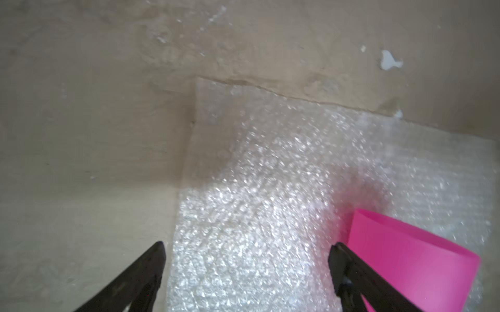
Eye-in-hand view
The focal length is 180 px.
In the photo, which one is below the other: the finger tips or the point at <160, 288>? the point at <160, 288>
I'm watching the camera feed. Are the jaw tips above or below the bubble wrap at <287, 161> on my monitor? below
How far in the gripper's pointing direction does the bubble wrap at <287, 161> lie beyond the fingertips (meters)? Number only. 0.097
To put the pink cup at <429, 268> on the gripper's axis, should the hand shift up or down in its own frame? down
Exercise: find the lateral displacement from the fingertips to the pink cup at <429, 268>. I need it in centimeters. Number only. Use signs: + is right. 12.8
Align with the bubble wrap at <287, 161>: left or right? right
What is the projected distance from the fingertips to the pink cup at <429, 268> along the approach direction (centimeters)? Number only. 1.4
